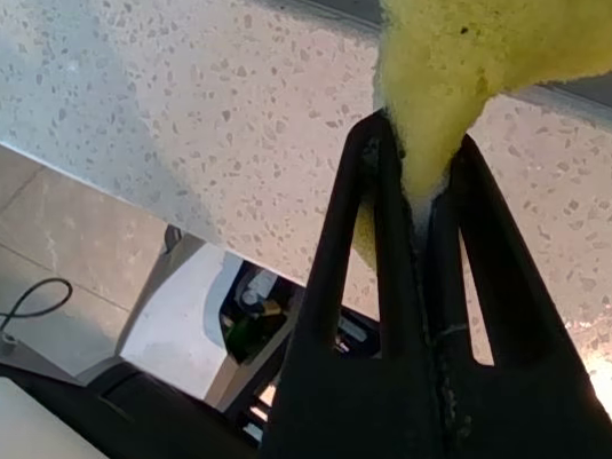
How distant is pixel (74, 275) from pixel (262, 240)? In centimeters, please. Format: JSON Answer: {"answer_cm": 141.4}
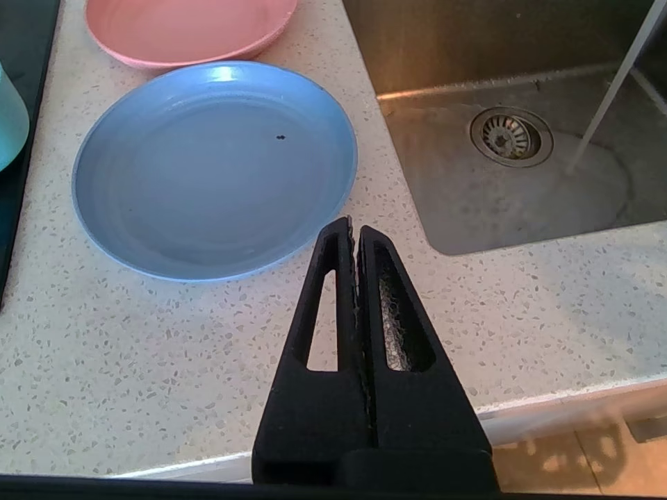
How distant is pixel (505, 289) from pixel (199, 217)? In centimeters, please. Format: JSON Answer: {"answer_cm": 21.6}
